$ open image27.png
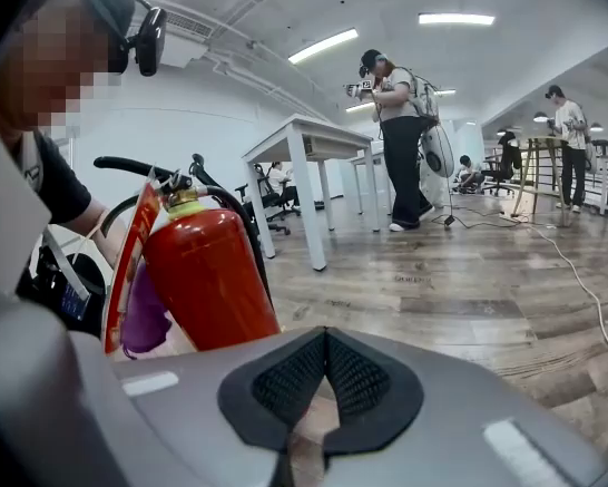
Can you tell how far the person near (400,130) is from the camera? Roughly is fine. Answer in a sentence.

Relative to the camera, the person near (400,130) sits at a depth of 93 cm.

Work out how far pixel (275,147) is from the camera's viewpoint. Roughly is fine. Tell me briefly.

Pixel (275,147) sits 87 cm from the camera.

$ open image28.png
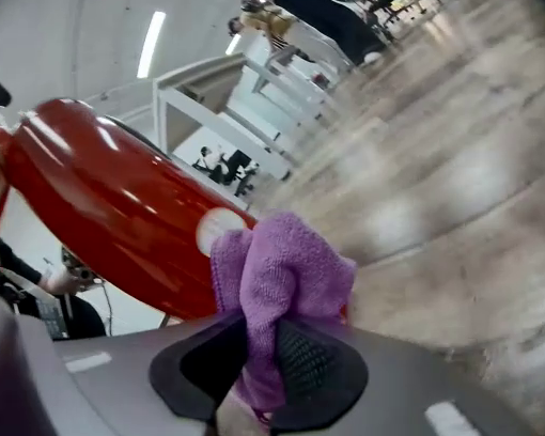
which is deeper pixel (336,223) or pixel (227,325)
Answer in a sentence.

Of the pair pixel (336,223) and pixel (227,325), the one farther out is pixel (336,223).

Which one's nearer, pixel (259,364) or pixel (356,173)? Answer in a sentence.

The nearer to the camera, of pixel (259,364) and pixel (356,173), is pixel (259,364).

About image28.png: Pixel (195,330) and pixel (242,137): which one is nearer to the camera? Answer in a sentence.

Measured from the camera, the closer of pixel (195,330) and pixel (242,137) is pixel (195,330).

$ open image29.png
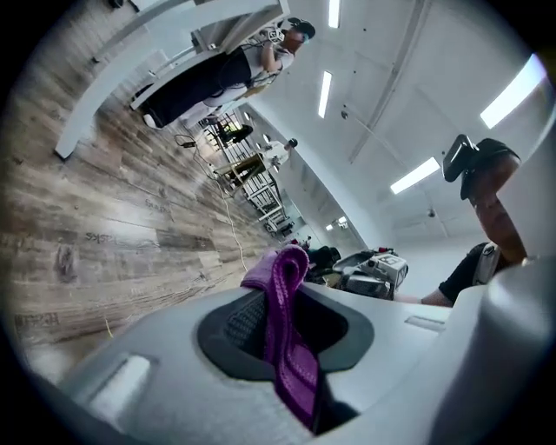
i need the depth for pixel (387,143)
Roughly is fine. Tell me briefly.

The distance between the lens and pixel (387,143) is 214 cm.

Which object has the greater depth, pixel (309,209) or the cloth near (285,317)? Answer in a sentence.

Between pixel (309,209) and the cloth near (285,317), the one lying at greater depth is pixel (309,209).

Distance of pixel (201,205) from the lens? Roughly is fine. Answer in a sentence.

Relative to the camera, pixel (201,205) sits at a depth of 94 cm.

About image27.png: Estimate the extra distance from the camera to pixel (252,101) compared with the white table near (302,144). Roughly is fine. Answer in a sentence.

Along the viewing axis, pixel (252,101) lies beyond the white table near (302,144) by 218 cm.

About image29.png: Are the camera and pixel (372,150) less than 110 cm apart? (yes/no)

no

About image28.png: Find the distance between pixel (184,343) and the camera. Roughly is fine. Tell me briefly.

The distance between the lens and pixel (184,343) is 5 cm.

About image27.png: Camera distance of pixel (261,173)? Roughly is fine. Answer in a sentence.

As far as I can tell, pixel (261,173) is 310 cm from the camera.

